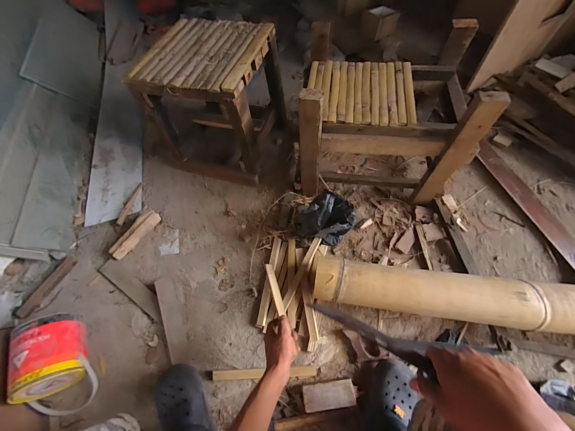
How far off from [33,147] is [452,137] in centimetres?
149.7

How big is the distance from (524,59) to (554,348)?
1219 millimetres

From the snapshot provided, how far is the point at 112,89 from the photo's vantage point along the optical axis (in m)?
1.384

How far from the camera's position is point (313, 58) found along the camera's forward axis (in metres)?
0.811

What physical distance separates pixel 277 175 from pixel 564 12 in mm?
1342

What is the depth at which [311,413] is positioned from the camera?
2.019ft

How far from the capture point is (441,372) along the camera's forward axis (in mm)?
275

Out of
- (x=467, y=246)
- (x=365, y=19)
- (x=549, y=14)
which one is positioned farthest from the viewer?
(x=365, y=19)

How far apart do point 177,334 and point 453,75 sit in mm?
1152

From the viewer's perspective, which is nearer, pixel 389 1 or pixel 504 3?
pixel 504 3

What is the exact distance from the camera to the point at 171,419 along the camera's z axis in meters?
0.589

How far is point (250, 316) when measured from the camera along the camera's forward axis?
0.745 meters

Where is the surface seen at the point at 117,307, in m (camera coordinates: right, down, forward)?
(-0.537, 0.290, 0.783)

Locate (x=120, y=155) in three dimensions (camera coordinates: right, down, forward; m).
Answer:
(-0.758, -0.272, 1.127)

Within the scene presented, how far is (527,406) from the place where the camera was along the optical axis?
216mm

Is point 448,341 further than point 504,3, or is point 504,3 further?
point 504,3

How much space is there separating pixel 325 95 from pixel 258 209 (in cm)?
44.3

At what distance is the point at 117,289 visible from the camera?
81.3 cm

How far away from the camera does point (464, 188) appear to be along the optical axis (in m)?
0.907

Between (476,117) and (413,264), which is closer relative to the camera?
(476,117)

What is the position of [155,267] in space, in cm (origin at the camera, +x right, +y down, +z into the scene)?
(-45.1, 17.7, 84.5)

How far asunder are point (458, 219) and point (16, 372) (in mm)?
1274

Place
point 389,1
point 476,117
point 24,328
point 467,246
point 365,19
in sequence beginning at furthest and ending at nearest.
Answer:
point 389,1, point 365,19, point 467,246, point 24,328, point 476,117
